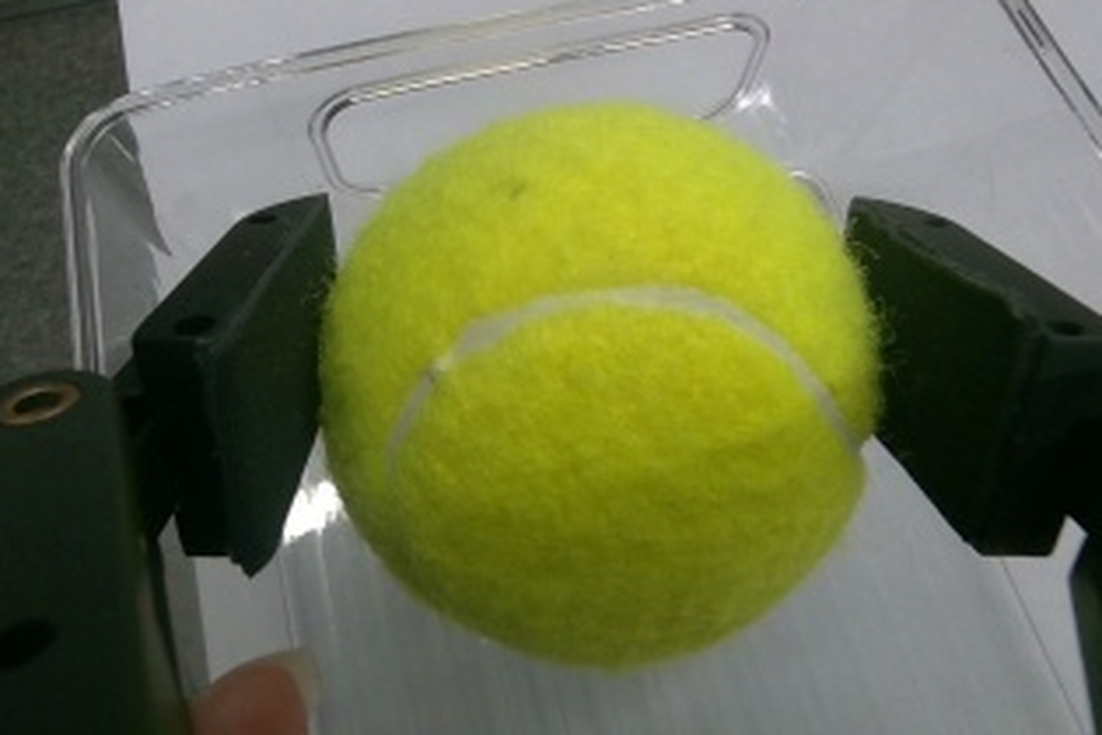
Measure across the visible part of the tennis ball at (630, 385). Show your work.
Real span: about 6.7 cm
Edges: (323, 385), (876, 385)
Apparent span = 876 - 323 = 553 px
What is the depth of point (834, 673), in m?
0.155
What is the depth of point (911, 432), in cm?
9.4
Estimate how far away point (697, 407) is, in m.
0.077
